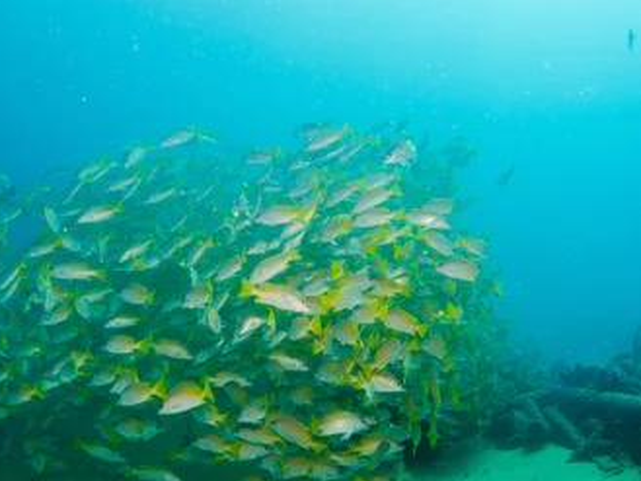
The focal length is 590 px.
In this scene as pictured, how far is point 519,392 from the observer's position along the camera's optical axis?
1123cm

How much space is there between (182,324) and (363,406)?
239cm

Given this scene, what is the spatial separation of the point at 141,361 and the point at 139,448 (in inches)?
66.6

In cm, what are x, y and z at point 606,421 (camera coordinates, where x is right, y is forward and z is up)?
(441, 926, -279)

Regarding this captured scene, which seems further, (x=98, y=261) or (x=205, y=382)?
(x=98, y=261)

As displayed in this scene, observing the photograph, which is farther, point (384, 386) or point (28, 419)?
point (28, 419)

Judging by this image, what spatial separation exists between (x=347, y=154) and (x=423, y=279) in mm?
2457

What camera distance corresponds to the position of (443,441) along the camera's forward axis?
8424 mm

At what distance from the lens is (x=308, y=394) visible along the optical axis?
555 cm

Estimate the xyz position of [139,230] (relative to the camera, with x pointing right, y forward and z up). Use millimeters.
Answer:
(-2595, 8334, 139)

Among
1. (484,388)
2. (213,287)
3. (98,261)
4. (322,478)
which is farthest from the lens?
(484,388)

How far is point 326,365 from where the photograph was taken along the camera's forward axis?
17.4 ft

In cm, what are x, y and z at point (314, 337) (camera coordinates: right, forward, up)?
(-6, 551, -91)

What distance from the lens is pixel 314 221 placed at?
7408 mm

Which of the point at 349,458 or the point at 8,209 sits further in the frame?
the point at 8,209

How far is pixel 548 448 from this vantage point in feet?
31.1

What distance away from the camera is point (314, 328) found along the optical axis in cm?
533

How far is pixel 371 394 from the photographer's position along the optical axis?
5002mm

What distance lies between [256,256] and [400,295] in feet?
5.93

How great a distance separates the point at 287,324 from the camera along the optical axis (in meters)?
6.14

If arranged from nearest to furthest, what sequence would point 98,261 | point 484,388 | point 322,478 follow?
point 322,478
point 98,261
point 484,388

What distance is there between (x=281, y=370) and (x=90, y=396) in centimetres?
250

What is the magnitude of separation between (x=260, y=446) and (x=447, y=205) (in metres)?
3.69
